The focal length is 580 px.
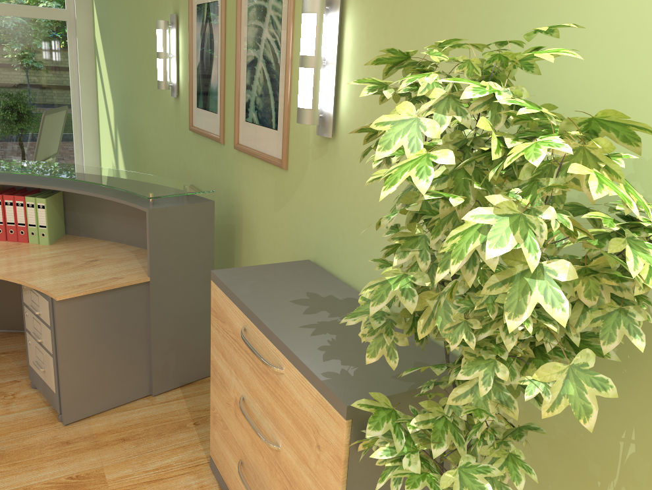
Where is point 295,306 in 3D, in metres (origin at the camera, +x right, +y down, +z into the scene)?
(-0.11, 0.23, 2.12)

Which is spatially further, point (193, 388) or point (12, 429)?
point (193, 388)

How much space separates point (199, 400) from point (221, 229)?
3.59 feet

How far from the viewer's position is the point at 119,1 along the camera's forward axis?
19.6 ft

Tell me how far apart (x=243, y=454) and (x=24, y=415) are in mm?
1447

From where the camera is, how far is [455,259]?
91cm

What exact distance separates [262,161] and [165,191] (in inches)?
21.1

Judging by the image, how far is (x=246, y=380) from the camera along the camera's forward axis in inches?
85.6

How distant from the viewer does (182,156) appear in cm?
444

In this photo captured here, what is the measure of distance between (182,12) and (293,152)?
2.01 meters

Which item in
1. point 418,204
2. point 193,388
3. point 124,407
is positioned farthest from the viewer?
point 193,388

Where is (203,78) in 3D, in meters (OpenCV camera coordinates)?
(-0.81, -1.09, 3.83)

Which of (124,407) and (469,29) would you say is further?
(124,407)

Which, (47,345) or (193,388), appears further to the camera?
(193,388)

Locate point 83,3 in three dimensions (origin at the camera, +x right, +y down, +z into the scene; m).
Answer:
(-3.11, -3.10, 7.50)

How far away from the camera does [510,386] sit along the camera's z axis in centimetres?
134

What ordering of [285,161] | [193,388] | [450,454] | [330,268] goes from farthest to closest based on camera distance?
[193,388] → [285,161] → [330,268] → [450,454]

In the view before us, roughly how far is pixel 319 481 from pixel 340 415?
0.29 metres

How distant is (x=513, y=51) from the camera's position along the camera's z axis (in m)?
1.54

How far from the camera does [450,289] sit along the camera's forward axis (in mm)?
1036

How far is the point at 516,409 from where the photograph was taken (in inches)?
46.8

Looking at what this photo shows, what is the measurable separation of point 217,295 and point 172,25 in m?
2.65

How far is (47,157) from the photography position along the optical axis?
5872 millimetres
